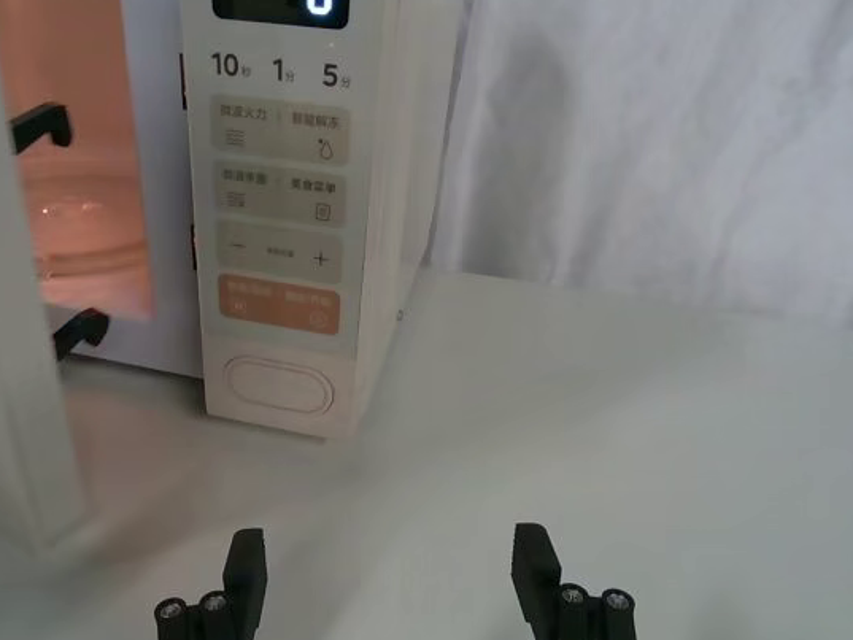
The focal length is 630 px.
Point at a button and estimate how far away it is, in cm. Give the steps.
Position in the image: (277, 385)
Endpoints: (225, 374), (332, 396)
Size in pixels = √((332 − 225)² + (396 − 374)²) = 109 px
Actual size ≈ 5.6 cm
Distance from the camera = focal length × actual size / size in pixels = 630 × 5.6 / 109 = 32.4 cm
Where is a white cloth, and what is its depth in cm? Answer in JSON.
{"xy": [658, 135], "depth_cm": 53.4}
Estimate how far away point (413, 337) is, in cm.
44.8
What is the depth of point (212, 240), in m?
0.282
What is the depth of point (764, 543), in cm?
30.4
